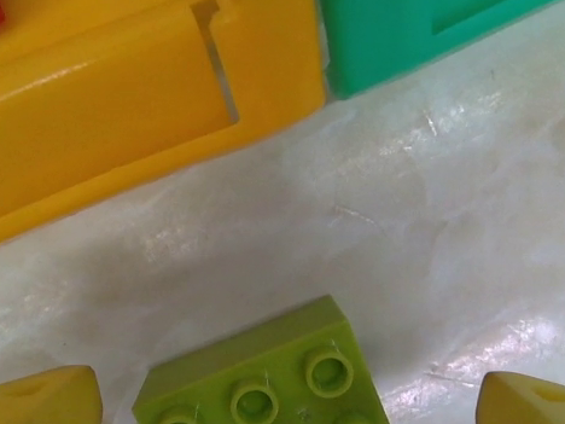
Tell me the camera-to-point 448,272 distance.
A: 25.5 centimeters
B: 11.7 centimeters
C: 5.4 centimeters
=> B
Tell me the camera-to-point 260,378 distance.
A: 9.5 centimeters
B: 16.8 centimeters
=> A
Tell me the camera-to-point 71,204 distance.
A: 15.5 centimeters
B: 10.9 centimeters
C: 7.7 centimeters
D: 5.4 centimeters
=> C
